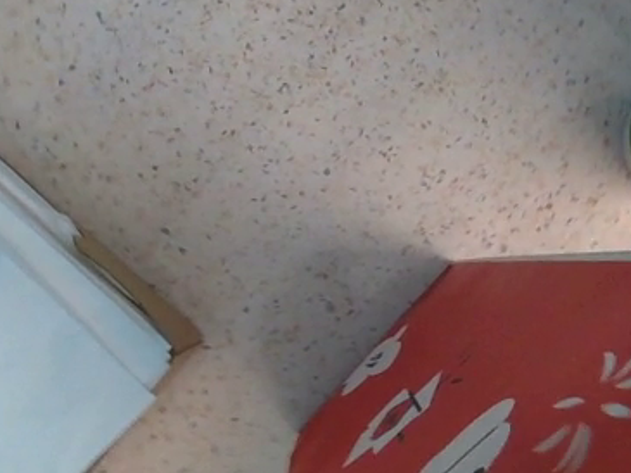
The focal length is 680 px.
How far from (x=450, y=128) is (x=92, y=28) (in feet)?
0.566

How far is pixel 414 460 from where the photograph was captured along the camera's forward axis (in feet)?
0.455

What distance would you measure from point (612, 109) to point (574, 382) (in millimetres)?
251

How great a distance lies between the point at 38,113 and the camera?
0.320 metres

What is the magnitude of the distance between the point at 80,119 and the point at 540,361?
26.0cm

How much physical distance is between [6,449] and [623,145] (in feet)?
0.975

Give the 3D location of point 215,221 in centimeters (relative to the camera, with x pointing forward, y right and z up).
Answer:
(31.7, -4.6, 0.6)

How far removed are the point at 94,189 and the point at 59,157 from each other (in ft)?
0.071

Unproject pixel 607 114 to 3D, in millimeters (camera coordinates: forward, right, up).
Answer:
(317, 138, 57)

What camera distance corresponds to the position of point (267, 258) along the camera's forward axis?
0.316 meters

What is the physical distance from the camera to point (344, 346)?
31.3 cm

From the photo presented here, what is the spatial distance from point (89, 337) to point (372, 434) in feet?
0.402

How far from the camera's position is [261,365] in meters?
0.313

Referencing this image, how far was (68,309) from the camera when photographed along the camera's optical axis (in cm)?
25.5

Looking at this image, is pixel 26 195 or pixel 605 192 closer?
pixel 26 195

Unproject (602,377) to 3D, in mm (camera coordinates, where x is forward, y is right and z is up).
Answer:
(96, 42, -21)

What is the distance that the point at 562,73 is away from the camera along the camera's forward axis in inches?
12.55

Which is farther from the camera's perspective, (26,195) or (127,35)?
(127,35)

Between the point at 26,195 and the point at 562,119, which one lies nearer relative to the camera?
the point at 26,195

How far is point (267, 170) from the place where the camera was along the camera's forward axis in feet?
1.042

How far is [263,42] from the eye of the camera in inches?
12.64
